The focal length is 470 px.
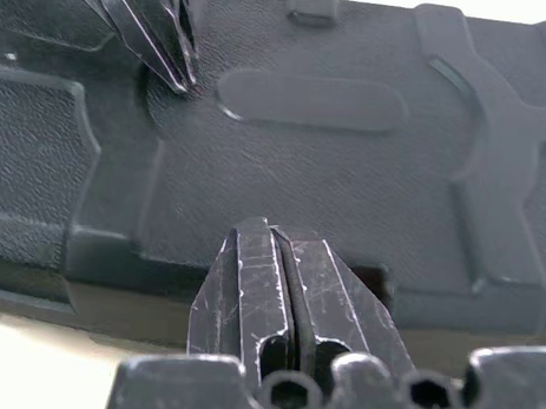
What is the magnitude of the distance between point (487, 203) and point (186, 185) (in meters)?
0.086

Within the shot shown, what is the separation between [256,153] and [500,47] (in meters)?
0.109

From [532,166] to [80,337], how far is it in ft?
0.519

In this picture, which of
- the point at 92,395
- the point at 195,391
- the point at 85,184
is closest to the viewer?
the point at 195,391

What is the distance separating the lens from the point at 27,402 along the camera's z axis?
5.66 inches

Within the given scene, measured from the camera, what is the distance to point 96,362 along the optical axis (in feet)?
0.504

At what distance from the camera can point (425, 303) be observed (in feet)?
0.396

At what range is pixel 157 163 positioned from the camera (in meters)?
0.131

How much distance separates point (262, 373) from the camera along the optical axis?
2.46 inches

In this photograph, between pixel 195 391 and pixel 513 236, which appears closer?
pixel 195 391

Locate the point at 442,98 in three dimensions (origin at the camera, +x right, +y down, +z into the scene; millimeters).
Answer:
(57, -36, 165)

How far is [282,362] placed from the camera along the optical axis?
0.065m

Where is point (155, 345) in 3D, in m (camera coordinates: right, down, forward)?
(-0.034, 0.041, 0.131)

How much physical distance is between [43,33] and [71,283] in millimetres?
87

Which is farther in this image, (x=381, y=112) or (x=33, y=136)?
(x=381, y=112)

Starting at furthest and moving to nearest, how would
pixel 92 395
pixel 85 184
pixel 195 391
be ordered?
pixel 92 395 → pixel 85 184 → pixel 195 391

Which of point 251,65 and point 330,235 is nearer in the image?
point 330,235

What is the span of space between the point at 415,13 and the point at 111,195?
137mm

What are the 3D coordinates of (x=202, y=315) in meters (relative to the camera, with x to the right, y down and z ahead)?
(-0.011, 0.016, 0.068)

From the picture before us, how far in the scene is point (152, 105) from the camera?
0.143m

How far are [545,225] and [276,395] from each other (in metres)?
0.114

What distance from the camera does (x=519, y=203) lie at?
142mm

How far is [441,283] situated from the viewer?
123 millimetres
